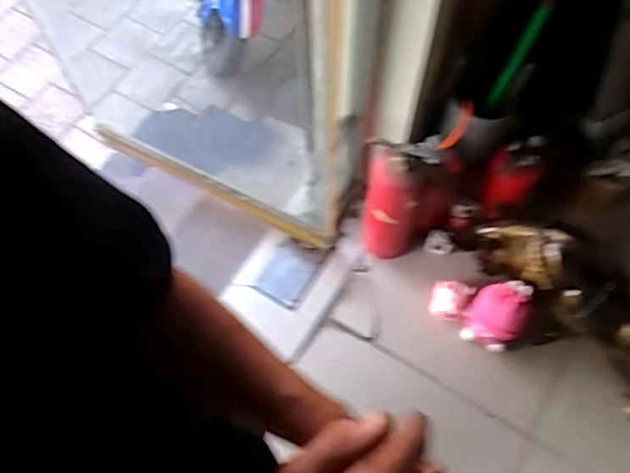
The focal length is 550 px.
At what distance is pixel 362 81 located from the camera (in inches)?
48.90

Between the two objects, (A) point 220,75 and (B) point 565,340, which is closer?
(B) point 565,340

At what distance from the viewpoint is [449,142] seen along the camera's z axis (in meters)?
1.188

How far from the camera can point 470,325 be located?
4.597 ft

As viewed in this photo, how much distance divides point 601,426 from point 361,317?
0.637 m

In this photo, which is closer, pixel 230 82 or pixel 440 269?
pixel 440 269

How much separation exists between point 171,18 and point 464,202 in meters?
1.734

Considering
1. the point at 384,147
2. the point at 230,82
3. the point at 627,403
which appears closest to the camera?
the point at 384,147

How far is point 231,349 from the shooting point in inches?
17.25

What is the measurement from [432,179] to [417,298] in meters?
0.410

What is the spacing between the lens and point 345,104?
4.261 ft

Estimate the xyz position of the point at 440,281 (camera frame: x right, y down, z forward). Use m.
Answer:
(0.331, 0.119, 1.461)

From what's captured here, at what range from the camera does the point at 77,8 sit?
2494 millimetres

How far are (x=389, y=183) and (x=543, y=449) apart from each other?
75.0cm

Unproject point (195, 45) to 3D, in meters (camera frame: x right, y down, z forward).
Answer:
(-0.530, -0.844, 2.451)

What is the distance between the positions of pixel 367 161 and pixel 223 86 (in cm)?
120.7

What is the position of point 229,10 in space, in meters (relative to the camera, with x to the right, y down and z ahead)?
(-0.326, -0.864, 2.123)

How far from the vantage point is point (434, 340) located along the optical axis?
1.445m

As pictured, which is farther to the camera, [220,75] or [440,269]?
[220,75]

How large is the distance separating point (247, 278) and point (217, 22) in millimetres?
1184

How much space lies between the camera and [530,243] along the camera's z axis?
1288 mm

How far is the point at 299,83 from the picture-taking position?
208.5 cm

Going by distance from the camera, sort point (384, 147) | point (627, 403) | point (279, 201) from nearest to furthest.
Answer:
point (384, 147), point (627, 403), point (279, 201)
